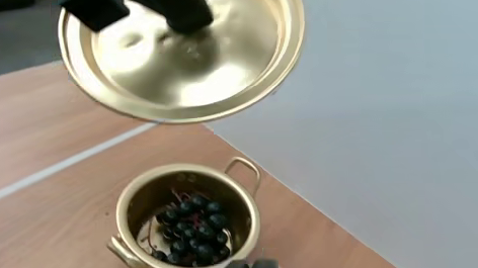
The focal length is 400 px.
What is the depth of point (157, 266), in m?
0.397
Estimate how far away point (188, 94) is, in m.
0.263
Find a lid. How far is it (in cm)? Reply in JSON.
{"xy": [143, 70], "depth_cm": 26.8}
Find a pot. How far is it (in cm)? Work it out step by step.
Pixel: (151, 191)
Edges: (116, 222), (259, 222)
Size in the image = 259 - 116 = 143 px
Physical size ~ 15.8 cm
Depth = focal length * physical size / size in the image = 400 * 15.8 / 143 = 44.2 cm
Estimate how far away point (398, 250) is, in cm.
58.9
